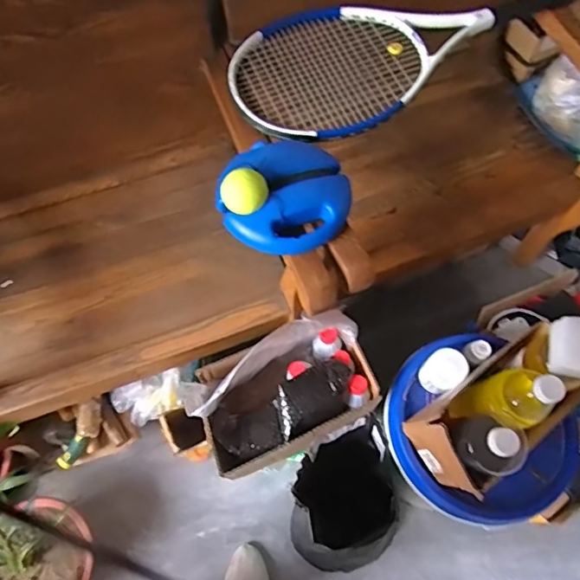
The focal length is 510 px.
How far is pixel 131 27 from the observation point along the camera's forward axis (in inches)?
32.87

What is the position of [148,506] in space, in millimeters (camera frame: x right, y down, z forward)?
(-318, 487, 1136)

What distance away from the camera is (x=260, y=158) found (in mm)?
741

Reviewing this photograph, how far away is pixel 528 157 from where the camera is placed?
1.069 meters

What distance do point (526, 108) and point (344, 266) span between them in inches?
29.03

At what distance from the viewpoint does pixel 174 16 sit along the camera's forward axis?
84.1 centimetres

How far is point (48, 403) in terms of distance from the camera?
89.9 cm

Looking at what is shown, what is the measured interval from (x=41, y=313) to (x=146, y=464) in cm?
43.1

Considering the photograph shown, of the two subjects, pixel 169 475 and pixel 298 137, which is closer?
pixel 298 137

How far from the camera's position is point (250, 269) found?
96.8cm

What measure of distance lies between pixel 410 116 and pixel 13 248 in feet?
2.917

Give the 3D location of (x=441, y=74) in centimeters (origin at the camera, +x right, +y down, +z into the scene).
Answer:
(34.5, -49.1, 115.0)

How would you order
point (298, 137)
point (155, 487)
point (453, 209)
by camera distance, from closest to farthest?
point (298, 137), point (453, 209), point (155, 487)

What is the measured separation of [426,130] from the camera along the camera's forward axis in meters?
1.114

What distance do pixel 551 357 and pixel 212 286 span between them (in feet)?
1.933

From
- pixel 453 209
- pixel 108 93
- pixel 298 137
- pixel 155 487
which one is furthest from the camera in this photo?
pixel 155 487

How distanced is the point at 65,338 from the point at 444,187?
2.636 ft

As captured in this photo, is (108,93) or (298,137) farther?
(108,93)

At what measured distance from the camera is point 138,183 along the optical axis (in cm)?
105.2

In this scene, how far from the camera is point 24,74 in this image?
33.27 inches

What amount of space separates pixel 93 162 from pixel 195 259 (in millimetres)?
281

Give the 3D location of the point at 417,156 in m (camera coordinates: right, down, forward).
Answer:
(0.276, -0.289, 1.094)

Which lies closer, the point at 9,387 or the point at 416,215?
the point at 9,387
